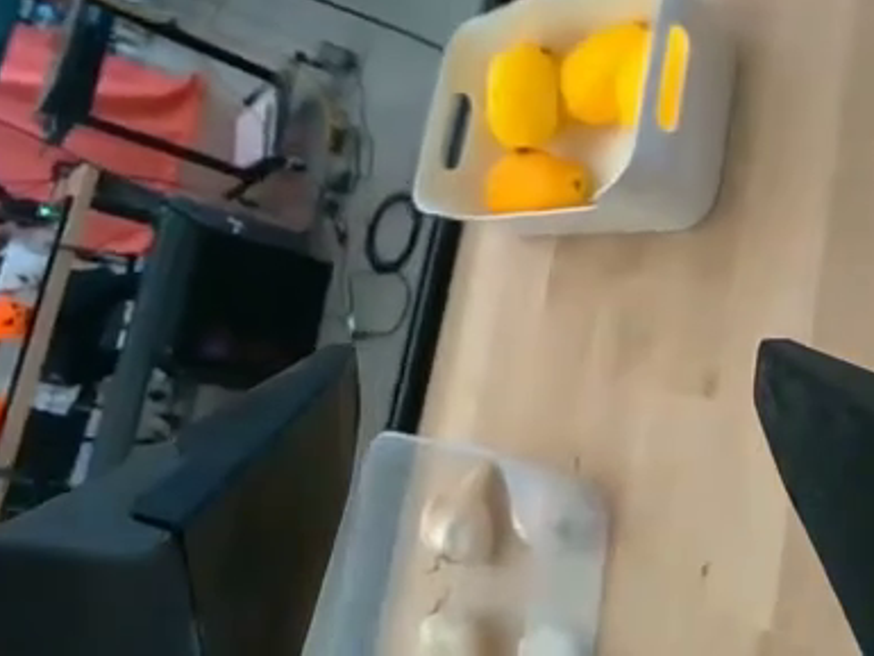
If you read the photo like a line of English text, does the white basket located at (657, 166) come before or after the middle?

after

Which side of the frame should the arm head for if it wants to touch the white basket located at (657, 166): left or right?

right

